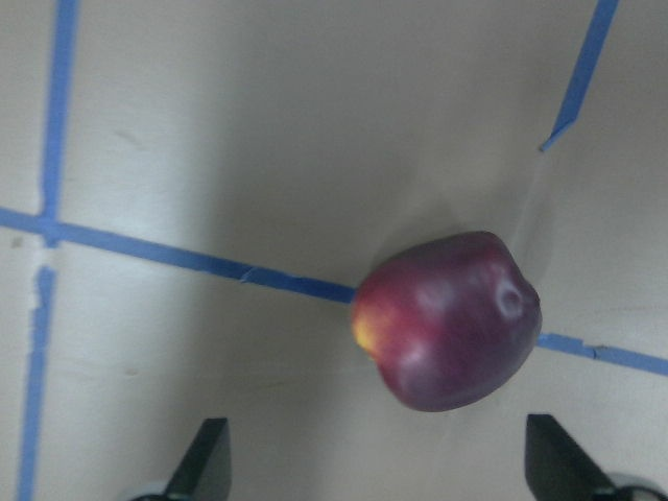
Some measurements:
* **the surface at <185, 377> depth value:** 27.2 cm
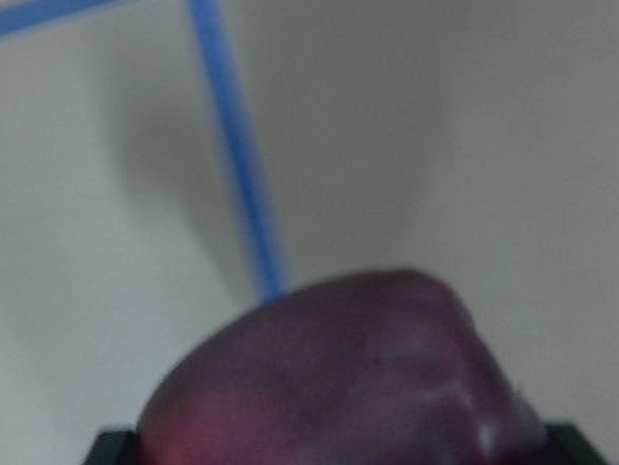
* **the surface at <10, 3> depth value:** 21.3 cm
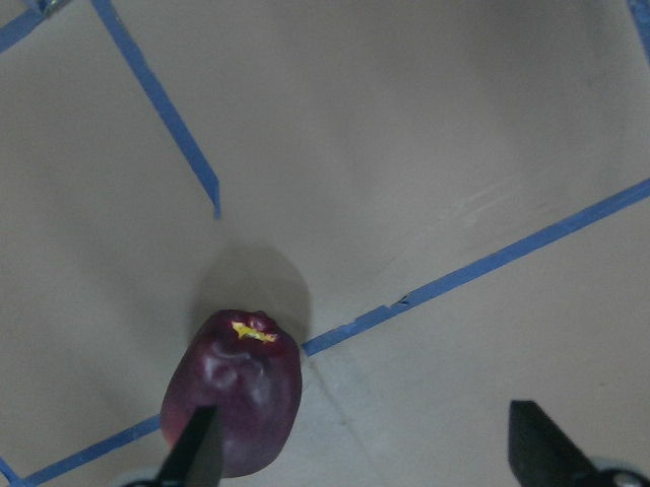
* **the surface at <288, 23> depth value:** 24.4 cm
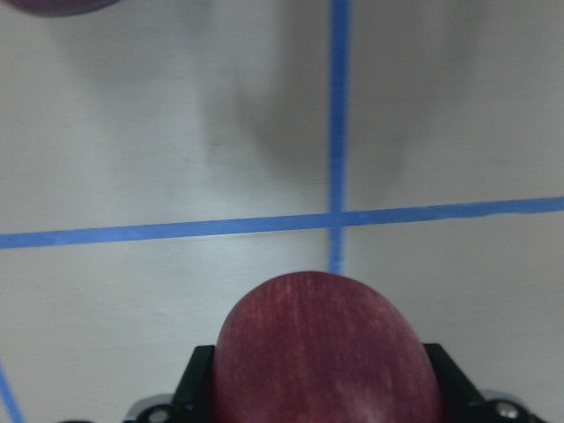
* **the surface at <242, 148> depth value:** 23.6 cm
